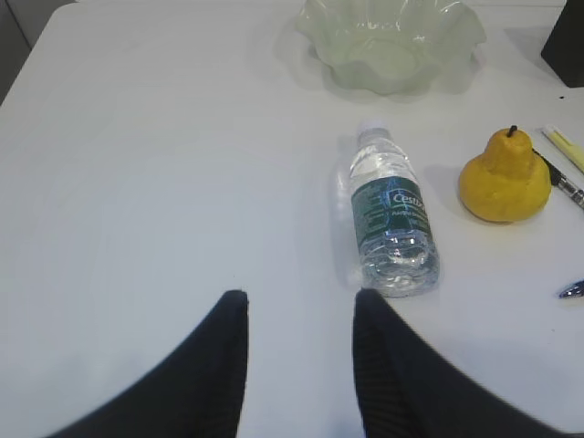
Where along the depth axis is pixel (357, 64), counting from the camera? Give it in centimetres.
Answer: Close to 47.5 centimetres.
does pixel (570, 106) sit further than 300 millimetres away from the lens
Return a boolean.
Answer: True
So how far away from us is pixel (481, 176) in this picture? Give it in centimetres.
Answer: About 38.9 centimetres.
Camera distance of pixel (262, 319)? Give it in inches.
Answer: It's roughly 14.0 inches from the lens.
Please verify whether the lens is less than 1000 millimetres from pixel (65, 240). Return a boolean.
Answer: True
